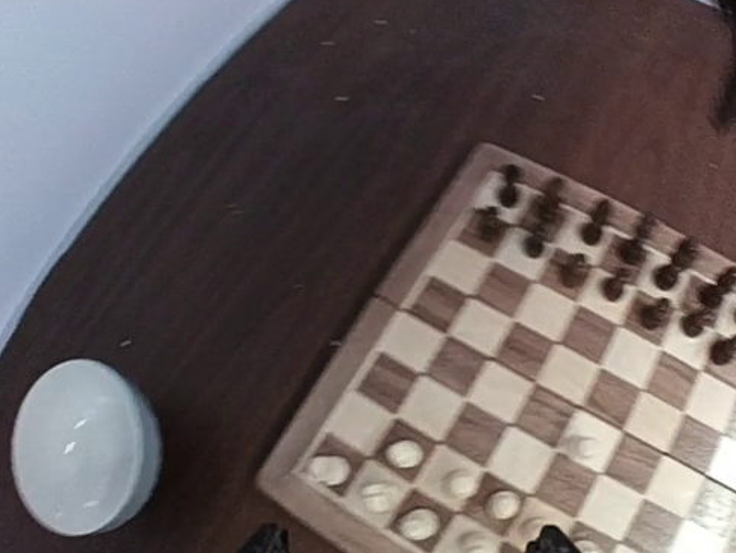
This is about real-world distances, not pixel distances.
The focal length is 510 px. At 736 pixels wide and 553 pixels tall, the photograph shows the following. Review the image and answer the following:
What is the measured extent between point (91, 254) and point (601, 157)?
1.479 ft

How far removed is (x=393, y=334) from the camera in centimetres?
31.5

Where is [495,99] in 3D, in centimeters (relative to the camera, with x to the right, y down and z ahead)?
(10.7, -15.2, 41.1)

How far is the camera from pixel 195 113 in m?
0.477

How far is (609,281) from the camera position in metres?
0.291

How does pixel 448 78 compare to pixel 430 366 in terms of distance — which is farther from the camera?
pixel 448 78

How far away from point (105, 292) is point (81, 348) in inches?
2.09

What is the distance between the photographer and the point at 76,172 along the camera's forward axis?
0.443 metres

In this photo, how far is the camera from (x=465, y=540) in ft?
0.845

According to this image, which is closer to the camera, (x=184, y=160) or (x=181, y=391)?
(x=181, y=391)

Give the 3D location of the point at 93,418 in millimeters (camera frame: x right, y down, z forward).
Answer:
(-203, 102, 330)

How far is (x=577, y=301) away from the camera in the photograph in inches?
11.83

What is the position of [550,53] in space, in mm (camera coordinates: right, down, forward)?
(166, -208, 425)

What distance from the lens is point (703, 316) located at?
0.860 ft

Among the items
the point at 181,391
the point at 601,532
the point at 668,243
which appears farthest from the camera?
the point at 181,391

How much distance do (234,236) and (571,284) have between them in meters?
0.257

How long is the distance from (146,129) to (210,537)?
393mm

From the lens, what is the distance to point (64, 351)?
39.2 cm

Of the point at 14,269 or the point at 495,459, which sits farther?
the point at 14,269

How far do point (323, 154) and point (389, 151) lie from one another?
0.055 metres

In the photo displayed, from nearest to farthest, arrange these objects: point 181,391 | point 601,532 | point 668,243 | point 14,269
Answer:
point 601,532 → point 668,243 → point 181,391 → point 14,269

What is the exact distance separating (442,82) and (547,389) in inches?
11.15

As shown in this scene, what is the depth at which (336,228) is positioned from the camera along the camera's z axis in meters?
0.386
